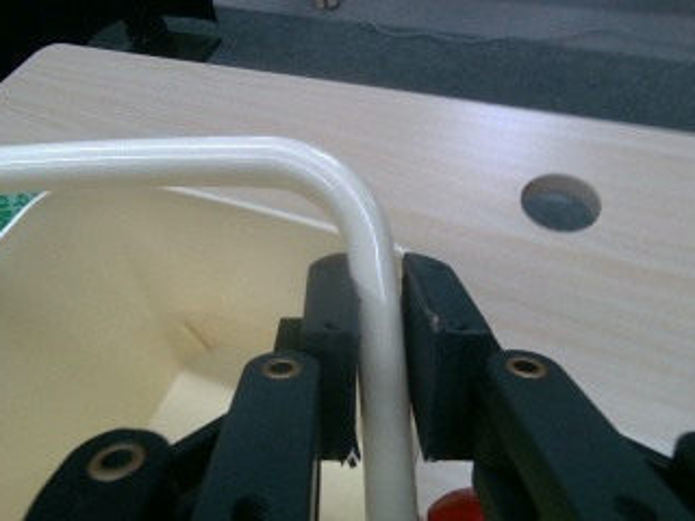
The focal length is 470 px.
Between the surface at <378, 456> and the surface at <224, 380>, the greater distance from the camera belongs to the surface at <224, 380>.
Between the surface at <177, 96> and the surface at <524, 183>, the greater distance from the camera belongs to the surface at <177, 96>.
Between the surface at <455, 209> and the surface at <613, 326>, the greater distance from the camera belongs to the surface at <455, 209>.
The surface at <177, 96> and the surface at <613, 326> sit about 0.392 meters from each other.
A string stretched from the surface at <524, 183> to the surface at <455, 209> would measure 0.053 meters.
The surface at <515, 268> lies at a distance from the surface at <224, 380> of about 0.186 meters.
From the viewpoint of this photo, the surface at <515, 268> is 0.295 meters away.
